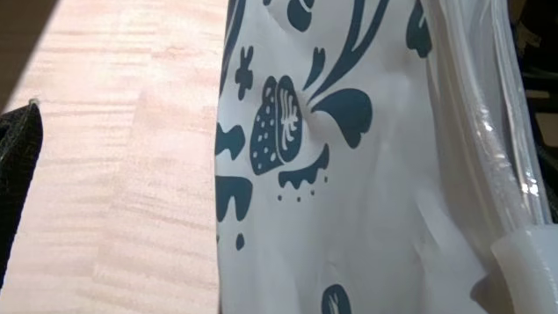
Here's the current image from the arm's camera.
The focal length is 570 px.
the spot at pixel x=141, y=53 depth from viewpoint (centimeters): 38.3
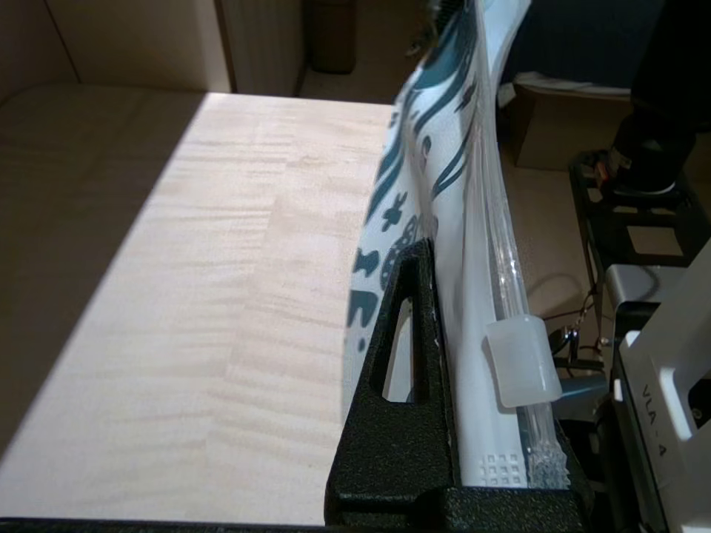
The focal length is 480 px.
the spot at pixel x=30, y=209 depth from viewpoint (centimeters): 31.4
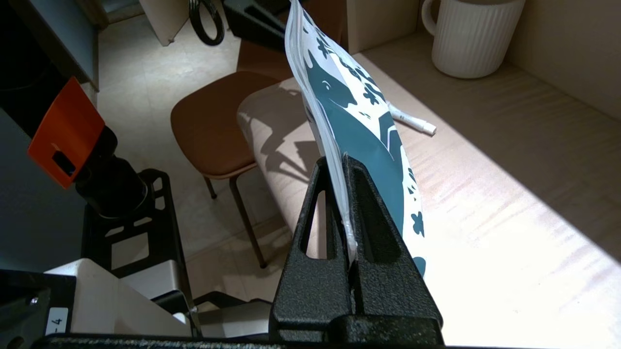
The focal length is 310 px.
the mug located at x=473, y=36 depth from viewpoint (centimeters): 36.8
